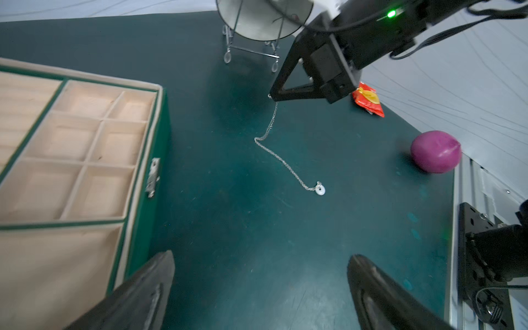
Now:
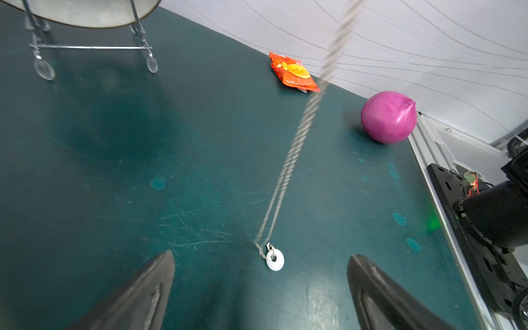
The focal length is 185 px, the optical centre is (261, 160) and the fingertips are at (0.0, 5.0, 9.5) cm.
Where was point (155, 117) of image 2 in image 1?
[259, 96]
